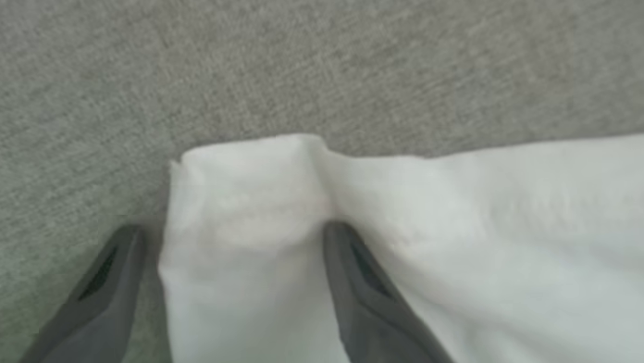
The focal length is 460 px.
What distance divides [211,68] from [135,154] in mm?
23

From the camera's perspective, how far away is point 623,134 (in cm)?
11.1

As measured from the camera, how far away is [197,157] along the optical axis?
0.293 feet

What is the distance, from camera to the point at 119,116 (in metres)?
0.086

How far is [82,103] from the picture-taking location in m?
0.084

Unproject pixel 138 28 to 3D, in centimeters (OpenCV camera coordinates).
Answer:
(-3.6, -3.1, 8.7)

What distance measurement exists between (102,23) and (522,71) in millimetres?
86

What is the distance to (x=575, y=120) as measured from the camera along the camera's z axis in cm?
10.8

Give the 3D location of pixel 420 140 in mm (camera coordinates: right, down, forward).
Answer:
(19, -8, 100)

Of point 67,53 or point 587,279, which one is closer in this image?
point 67,53

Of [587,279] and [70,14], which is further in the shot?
[587,279]

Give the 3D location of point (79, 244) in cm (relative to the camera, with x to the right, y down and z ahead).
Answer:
(-4.9, 1.3, 8.4)

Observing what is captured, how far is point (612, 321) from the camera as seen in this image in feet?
0.356

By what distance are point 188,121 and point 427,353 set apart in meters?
0.059

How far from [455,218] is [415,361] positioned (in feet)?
0.121

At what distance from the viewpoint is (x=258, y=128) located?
92 mm

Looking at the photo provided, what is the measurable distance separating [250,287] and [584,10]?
90 mm

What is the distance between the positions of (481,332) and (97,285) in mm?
81

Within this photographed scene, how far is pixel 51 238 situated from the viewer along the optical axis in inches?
3.26

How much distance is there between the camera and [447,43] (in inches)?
3.97
